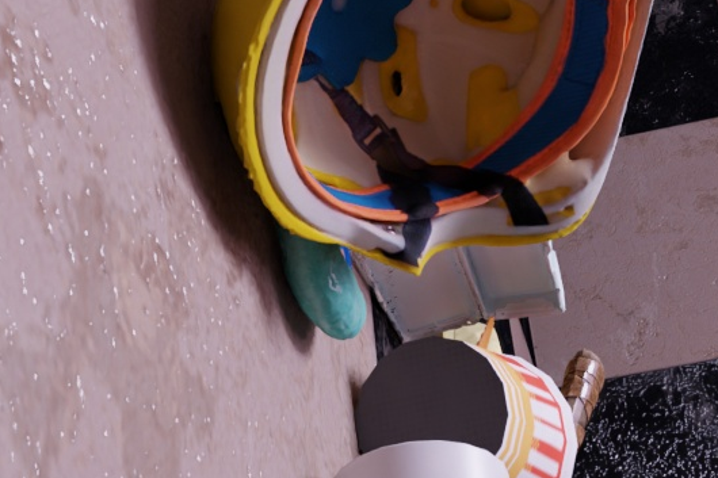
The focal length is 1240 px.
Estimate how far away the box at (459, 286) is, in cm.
88.8
